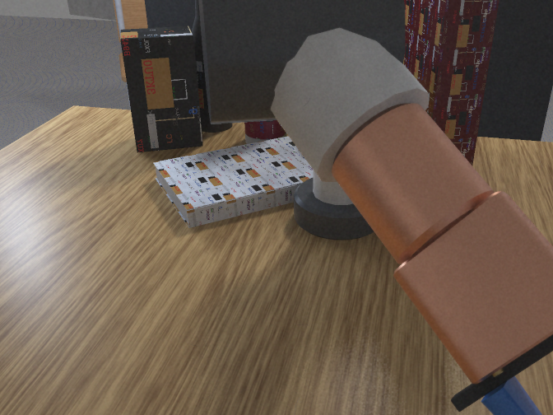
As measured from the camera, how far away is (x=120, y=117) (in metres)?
1.01

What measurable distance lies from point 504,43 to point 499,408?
43.47 inches

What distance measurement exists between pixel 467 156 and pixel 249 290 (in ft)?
0.95

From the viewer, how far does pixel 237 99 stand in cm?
26.6

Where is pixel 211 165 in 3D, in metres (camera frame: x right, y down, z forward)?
(-0.086, -0.055, 0.773)

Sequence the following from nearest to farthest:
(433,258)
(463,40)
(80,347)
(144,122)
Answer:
(433,258) < (80,347) < (463,40) < (144,122)

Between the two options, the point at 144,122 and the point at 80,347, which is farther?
the point at 144,122

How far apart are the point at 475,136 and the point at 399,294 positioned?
0.21 m

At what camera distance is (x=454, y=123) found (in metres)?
0.62

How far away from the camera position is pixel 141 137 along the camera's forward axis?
2.838 feet

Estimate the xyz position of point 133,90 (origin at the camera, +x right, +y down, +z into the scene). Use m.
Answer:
(-0.202, -0.166, 0.830)

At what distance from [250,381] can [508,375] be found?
0.901ft

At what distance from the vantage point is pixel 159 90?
0.84 m

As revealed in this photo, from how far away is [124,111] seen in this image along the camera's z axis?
3.395 feet

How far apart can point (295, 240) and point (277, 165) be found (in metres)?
0.15

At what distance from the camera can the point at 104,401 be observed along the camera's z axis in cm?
45.5

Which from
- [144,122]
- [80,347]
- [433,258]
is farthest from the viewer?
[144,122]

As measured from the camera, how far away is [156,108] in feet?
2.79

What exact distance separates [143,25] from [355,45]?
103.86 inches

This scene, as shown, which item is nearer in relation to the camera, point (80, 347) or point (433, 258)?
point (433, 258)

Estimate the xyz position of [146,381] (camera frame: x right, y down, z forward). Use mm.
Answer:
(-105, 140, 472)

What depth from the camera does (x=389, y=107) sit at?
248mm

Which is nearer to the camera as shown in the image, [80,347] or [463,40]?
[80,347]
